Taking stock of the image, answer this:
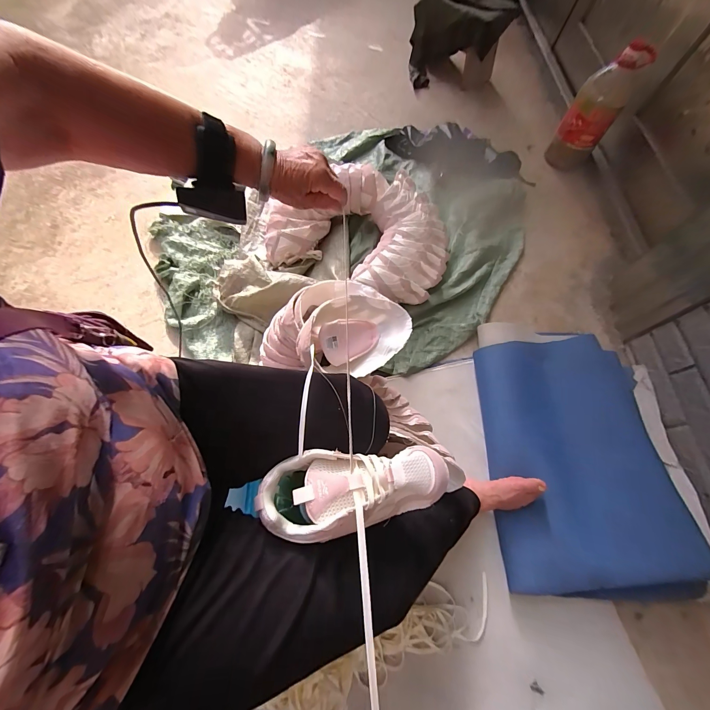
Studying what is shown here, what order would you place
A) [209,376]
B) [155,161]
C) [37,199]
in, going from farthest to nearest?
[37,199] → [209,376] → [155,161]

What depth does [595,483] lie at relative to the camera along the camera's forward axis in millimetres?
714

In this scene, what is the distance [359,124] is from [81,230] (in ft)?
3.585

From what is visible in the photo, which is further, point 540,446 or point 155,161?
point 540,446

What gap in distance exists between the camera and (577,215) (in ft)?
3.693

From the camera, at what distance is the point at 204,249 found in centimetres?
92.8

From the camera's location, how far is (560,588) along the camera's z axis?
60.5 centimetres

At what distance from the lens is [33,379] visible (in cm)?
18.6

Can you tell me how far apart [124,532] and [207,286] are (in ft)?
2.440

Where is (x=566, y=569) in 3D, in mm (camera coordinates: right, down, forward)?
(411, 418, 606)

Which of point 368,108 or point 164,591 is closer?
point 164,591

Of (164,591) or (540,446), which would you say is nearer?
(164,591)

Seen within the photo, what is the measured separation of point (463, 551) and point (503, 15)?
177.4cm

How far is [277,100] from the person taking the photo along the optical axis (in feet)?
4.504

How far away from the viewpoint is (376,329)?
0.614m

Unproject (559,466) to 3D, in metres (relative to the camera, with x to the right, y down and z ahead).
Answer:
(0.476, 0.260, 0.725)

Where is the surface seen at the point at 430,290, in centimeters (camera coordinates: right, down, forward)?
(21.4, -18.5, 88.5)

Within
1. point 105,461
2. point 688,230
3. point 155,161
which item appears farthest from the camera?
point 688,230

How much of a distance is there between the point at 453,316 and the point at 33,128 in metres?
0.841

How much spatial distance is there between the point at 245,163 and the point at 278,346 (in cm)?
40.4

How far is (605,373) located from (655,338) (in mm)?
148

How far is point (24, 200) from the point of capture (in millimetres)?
1005

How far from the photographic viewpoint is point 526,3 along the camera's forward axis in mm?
1653
